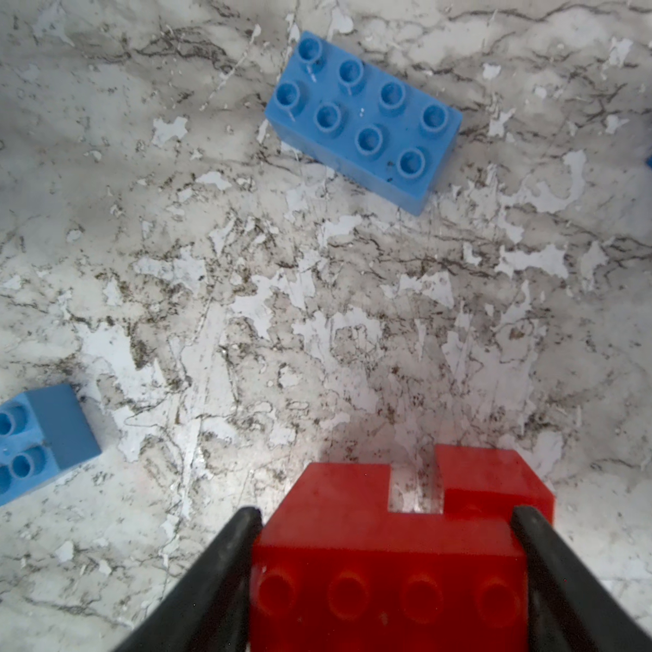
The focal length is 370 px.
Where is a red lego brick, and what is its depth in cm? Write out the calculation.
Pixel: (365, 578)
Opposite edges: (253, 549), (521, 549)
Size in pixels = 521 - 253 = 268 px
Actual size ~ 5.1 cm
Distance from the camera = focal length * actual size / size in pixels = 370 * 5.1 / 268 = 7.0 cm
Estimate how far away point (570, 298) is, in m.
0.14
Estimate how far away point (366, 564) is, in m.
0.07
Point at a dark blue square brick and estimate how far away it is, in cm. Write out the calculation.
Pixel: (343, 112)
Opposite edges: (279, 80), (443, 166)
Size in pixels = sqrt((443 - 279)**2 + (166 - 80)**2) = 185 px
Actual size ~ 6.2 cm
Distance from the camera = focal length * actual size / size in pixels = 370 * 6.2 / 185 = 12.4 cm
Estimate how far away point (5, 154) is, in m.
0.16
